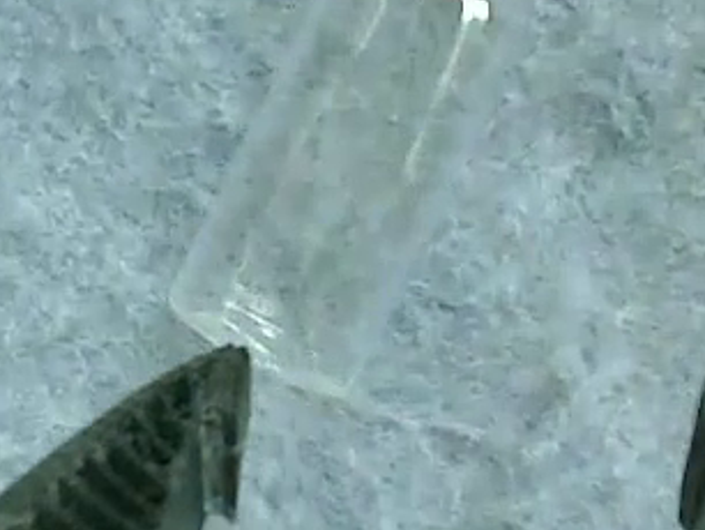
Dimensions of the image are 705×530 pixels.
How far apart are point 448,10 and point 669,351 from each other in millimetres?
90

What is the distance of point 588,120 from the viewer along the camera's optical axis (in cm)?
22.9

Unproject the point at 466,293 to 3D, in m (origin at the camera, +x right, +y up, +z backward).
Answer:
(0.025, -0.006, -0.232)

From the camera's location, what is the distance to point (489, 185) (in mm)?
230

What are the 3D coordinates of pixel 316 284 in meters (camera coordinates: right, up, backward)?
(-0.008, -0.004, -0.233)

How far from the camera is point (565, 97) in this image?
0.750 feet

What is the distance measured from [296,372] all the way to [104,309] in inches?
1.78

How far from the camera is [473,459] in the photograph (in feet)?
0.767

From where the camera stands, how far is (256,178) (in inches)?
9.14

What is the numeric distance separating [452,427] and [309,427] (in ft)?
0.104

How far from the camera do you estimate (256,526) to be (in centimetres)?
23.7

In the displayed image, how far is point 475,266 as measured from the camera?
232 millimetres

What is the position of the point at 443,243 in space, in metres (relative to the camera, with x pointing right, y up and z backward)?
(0.020, 0.005, -0.232)

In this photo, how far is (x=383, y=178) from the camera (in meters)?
0.231

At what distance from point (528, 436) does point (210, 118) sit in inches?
3.94

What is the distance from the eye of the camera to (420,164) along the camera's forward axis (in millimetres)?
231

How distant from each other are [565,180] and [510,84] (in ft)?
0.081

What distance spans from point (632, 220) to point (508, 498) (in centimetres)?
6.7
